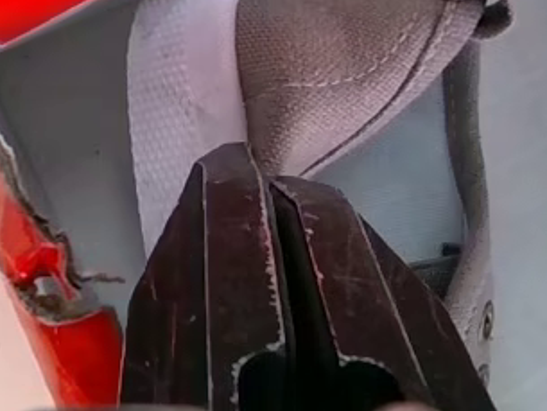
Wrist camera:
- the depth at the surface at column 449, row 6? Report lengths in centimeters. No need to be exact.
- Somewhere near 14 cm.
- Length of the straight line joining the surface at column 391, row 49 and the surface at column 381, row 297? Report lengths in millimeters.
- approx 73 mm
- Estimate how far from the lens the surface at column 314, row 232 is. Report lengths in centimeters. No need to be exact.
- I'd say 8 cm.
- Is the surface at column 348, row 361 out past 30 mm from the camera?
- Yep.
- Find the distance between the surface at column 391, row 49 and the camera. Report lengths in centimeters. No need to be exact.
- Depth: 13 cm.
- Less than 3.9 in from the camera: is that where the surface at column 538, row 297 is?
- Nope.
